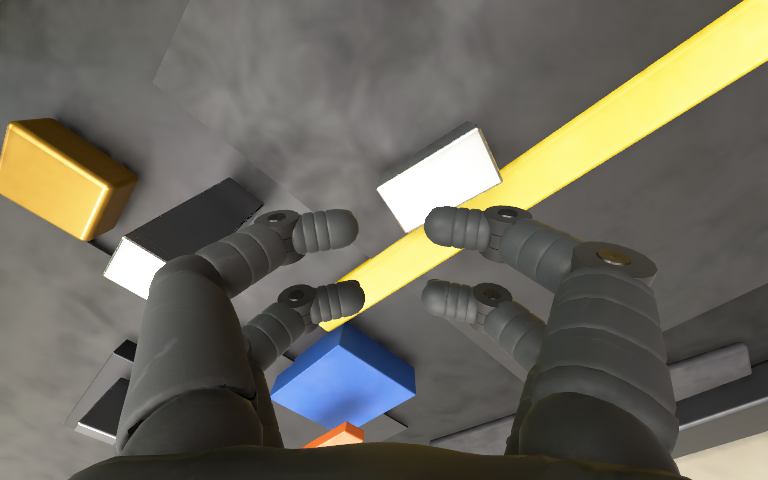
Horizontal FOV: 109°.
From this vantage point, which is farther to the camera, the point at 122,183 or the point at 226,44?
the point at 122,183

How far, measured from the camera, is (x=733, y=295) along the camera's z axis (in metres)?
0.30

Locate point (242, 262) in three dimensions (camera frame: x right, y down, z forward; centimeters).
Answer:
(-4.3, 0.7, 8.5)

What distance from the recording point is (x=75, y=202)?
244 mm

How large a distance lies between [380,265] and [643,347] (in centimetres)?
24.9

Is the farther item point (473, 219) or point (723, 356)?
point (723, 356)

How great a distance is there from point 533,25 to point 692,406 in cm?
52.3

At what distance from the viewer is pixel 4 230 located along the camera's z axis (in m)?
0.29

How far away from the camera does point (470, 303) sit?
0.12 meters

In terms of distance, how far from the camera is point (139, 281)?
0.574 feet

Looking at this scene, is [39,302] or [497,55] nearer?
[497,55]

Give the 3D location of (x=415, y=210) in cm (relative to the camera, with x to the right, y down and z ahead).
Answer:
(2.6, -2.5, 23.1)

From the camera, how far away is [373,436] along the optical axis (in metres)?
0.47

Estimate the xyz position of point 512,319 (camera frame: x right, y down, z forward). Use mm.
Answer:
(48, 30, 105)

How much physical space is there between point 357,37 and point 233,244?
18.9 cm

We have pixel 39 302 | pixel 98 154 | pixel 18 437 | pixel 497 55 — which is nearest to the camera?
pixel 497 55

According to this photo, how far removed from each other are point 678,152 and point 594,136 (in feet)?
0.25

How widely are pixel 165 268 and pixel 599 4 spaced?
0.29 meters

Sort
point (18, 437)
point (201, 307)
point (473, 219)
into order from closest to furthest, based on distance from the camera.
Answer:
1. point (201, 307)
2. point (473, 219)
3. point (18, 437)

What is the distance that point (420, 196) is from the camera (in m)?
0.23

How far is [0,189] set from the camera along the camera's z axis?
0.24 meters

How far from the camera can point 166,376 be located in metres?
0.04
